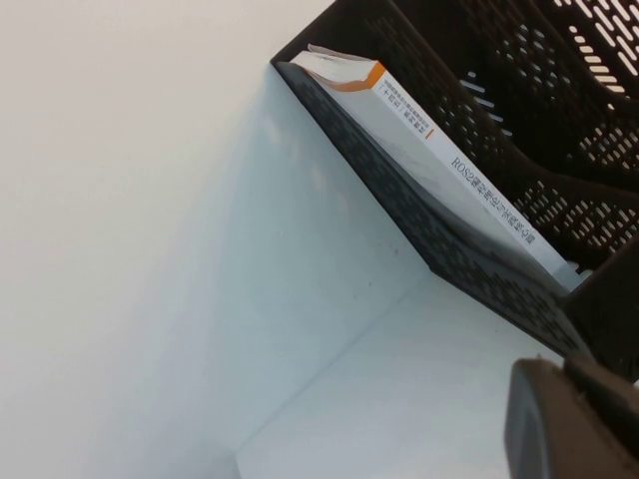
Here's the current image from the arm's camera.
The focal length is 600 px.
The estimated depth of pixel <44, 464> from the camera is 53.0 centimetres.
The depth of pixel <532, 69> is 56.3 centimetres.
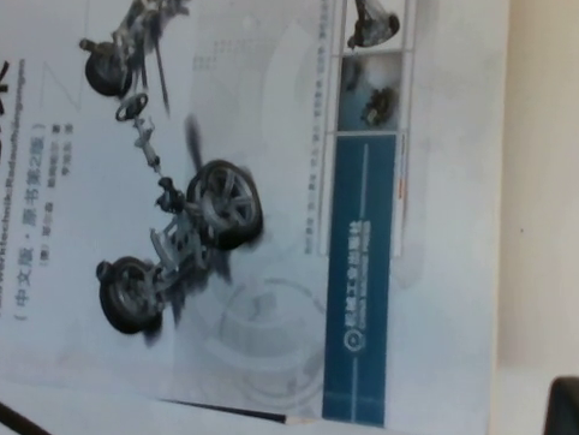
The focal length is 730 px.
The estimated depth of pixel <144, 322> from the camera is 27.8 centimetres.
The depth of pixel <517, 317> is 26.5 centimetres.
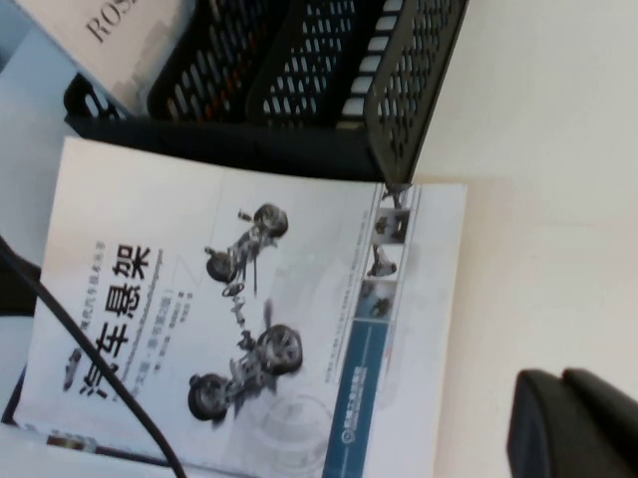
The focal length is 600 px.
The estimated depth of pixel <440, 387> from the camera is 35.2 centimetres.
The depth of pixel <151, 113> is 44.7 centimetres.
